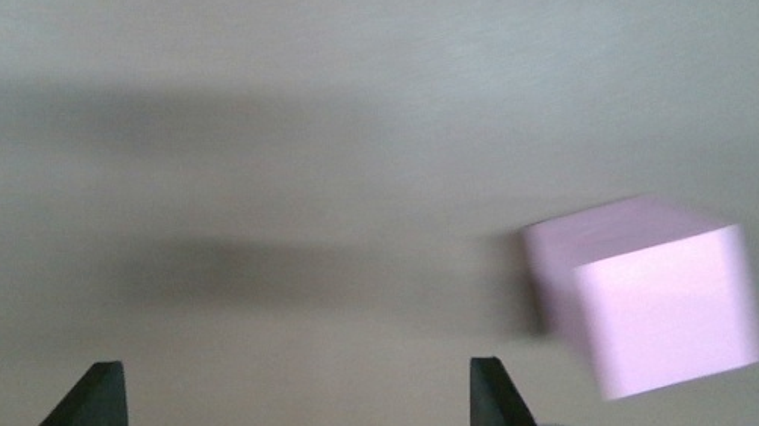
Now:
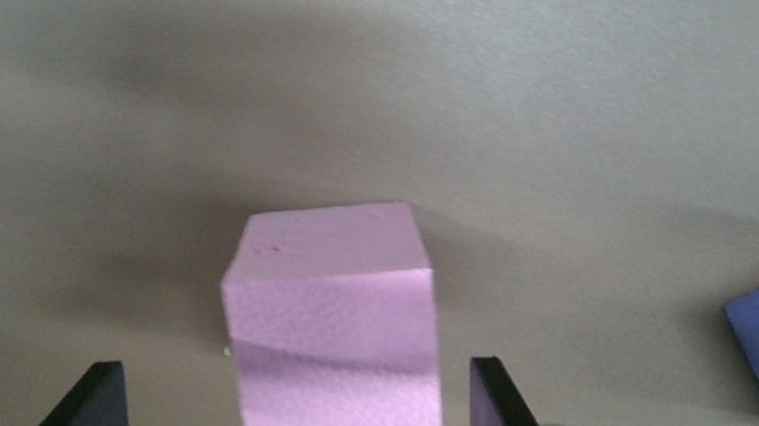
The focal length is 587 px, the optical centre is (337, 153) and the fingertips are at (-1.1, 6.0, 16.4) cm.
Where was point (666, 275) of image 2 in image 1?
out of view
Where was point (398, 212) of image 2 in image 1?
[650, 202]
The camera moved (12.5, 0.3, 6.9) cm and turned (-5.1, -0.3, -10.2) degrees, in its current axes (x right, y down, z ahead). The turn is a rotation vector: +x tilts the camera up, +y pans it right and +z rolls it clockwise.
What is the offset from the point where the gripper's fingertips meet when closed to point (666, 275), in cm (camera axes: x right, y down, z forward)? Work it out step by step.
Match in image 1: out of view, so can't triangulate
Estimated depth ~ 22.8 cm
Right of the camera = (x - centre x) * depth / focal length = (666 - 337) * 22.8 / 587 = 12.8 cm
Down from the camera = (y - centre y) * depth / focal length = (275 - 153) * 22.8 / 587 = 4.7 cm
From the fingertips = (right, down, depth) - fingertips = (12.8, 4.7, 22.8) - (-1.1, 6.0, 16.4) = (13.9, -1.3, 6.4) cm
If I closed now, would that point be between the fingertips? no
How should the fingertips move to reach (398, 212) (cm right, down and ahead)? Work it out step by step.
Match in image 1: (650, 202)
Lens distortion: small
With the camera's turn undone = (650, 202) rotated by (5.1, 0.3, 10.2) degrees = (643, 205)
Shift in x = 643 - 398 = 245 px
Pixels from centre = 643 - 337 = 306 px
Depth = (focal length * move right - pixels from centre * move ahead) / shift = (587 * 12.5 - 306 * 6.9) / 245 = (7337.5 - 2111.4) / 245 = 5226.1 / 245 = 21.3 cm
Right of the camera = (x - centre x) * depth / focal length = (398 - 337) * 21.3 / 587 = 2.2 cm
Down from the camera = (y - centre y) * depth / focal length = (212 - 153) * 21.3 / 587 = 2.1 cm
From the fingertips = (right, down, depth) - fingertips = (2.2, 2.1, 21.3) - (-1.1, 6.0, 16.4) = (3.3, -3.9, 4.9) cm
If I closed now, would that point be between the fingertips? no
